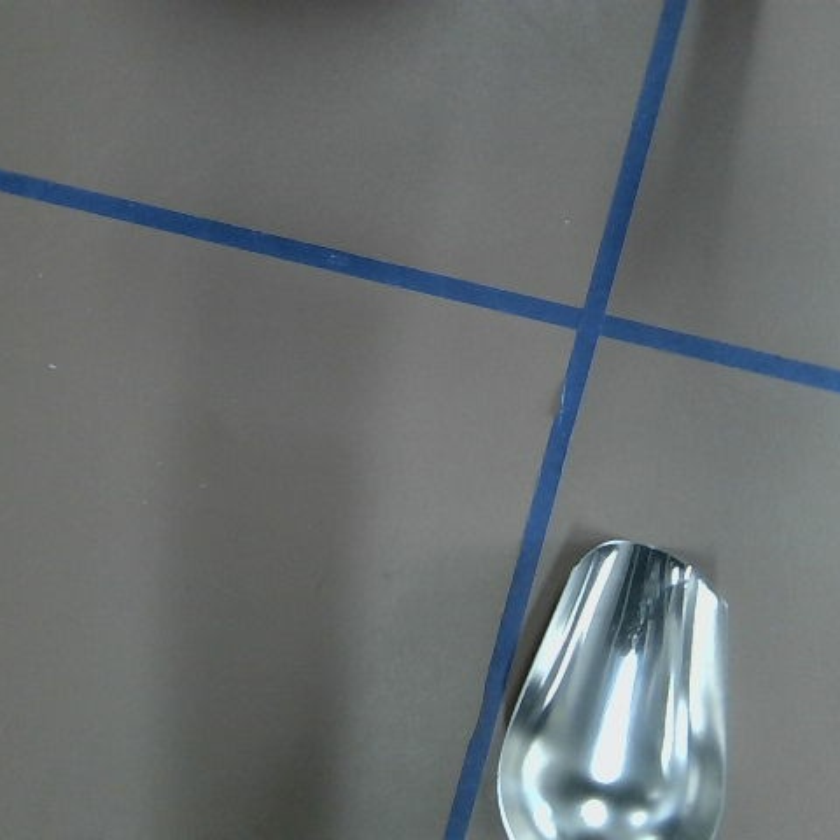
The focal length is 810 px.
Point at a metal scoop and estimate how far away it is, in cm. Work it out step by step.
Position in the image: (613, 744)
Edge pixels: (522, 690), (725, 690)
Apparent size = 725 - 522 = 203 px
True size ≈ 9.2 cm
Distance from the camera = focal length * true size / apparent size = 810 * 9.2 / 203 = 36.7 cm
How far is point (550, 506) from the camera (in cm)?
37.9
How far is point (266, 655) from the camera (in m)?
0.389
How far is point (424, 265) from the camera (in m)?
0.373
